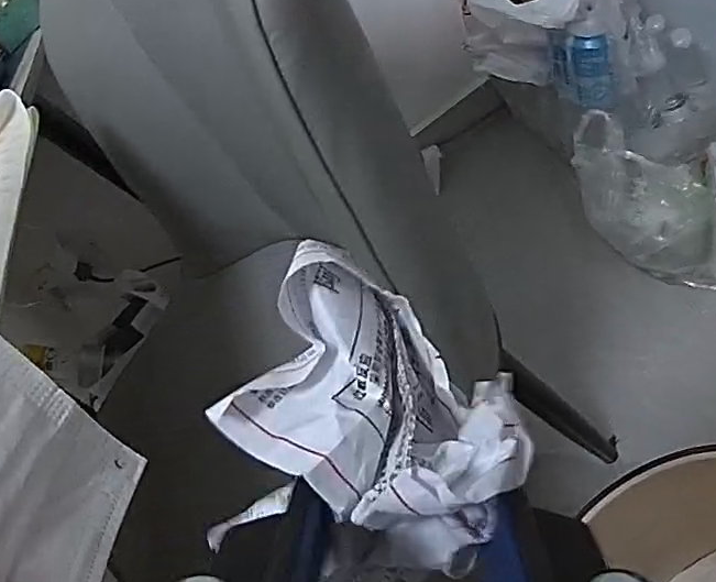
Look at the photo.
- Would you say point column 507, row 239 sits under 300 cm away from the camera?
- yes
